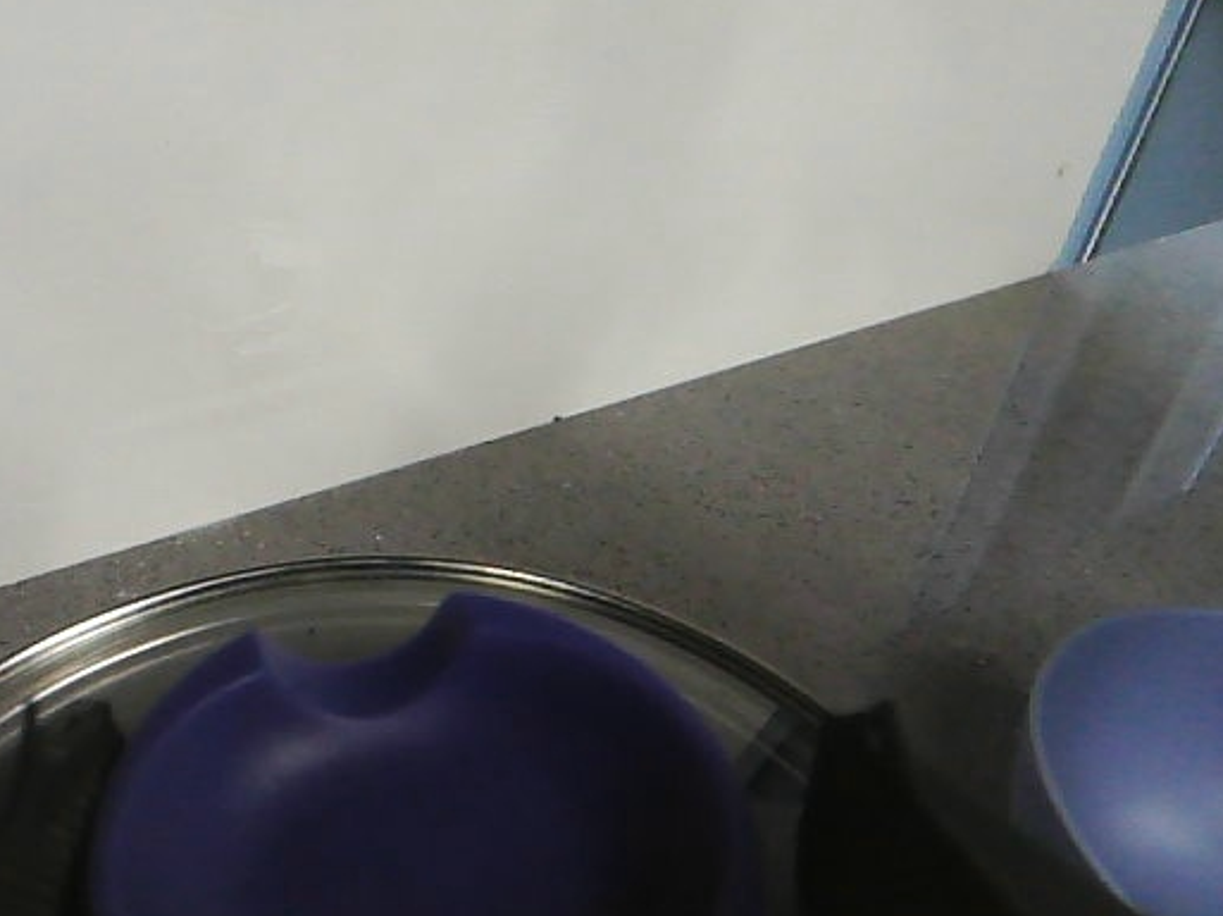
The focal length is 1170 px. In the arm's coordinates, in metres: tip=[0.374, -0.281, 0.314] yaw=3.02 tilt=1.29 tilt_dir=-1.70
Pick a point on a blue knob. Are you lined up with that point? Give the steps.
Blue knob: pixel (430, 864)
Where the gripper would land, going straight down: (471, 790)
Offset right in the image: about -0.004 m
Offset up in the image: about -0.012 m
Image right, in the arm's axes = (cos(yaw), sin(yaw)) = (cos(3.02), sin(3.02)) = (-0.993, 0.121)
Image up, in the arm's axes = (-sin(yaw), cos(yaw)) = (-0.121, -0.993)
Move = offset right * image right + offset up * image up = -0.004 * (-0.993, 0.121) + (-0.012) * (-0.121, -0.993) = (0.005, 0.011) m
Target = tip + move = (0.374, -0.281) + (0.005, 0.011) = (0.379, -0.270) m
Distance to move = sqrt(0.005^2 + 0.011^2) = 0.012 m
Lined up (within 0.02 m)? 0.012 < 0.02, so yes
